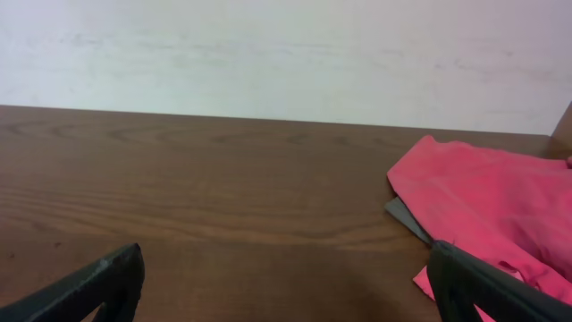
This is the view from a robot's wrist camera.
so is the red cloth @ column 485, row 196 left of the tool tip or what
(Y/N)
N
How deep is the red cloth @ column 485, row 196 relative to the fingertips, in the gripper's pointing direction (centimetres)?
25 centimeters
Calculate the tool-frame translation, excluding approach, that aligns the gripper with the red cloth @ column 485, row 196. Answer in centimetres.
right by 26 centimeters / down by 13 centimeters
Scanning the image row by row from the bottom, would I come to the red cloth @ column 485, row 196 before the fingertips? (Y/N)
N
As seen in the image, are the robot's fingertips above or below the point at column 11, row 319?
above
